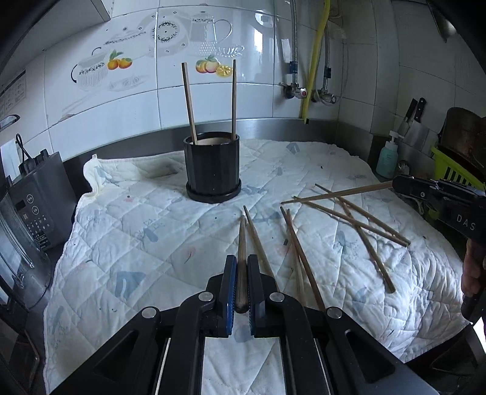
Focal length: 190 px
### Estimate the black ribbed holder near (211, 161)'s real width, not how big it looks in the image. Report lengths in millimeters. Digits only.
97

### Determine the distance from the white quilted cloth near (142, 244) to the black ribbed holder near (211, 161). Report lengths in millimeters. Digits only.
176

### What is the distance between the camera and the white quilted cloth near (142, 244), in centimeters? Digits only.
25.1

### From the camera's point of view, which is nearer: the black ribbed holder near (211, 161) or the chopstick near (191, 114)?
chopstick

